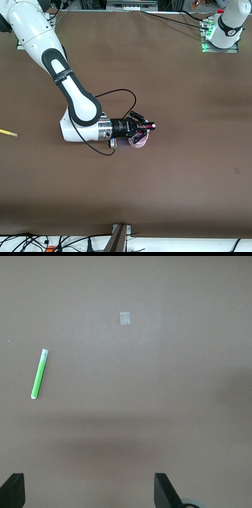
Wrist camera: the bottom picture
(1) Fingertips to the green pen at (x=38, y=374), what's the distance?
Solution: 44.2 cm
